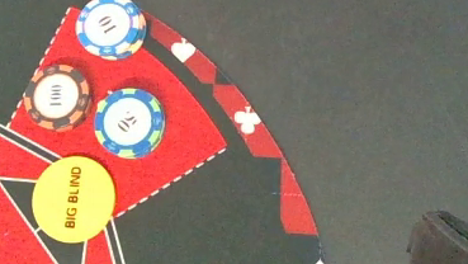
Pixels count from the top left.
the yellow big-blind disc at (75, 192) - width	4.9 centimeters
